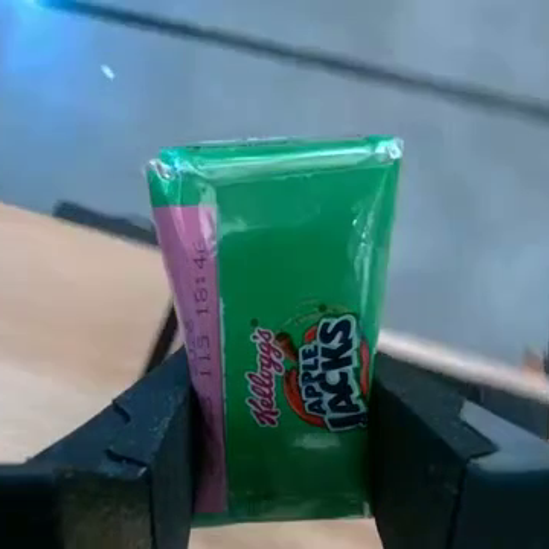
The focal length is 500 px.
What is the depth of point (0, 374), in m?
0.310
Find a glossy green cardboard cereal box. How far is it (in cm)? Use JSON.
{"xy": [275, 206], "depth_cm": 7.6}
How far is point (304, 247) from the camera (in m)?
0.077
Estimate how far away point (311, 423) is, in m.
0.083
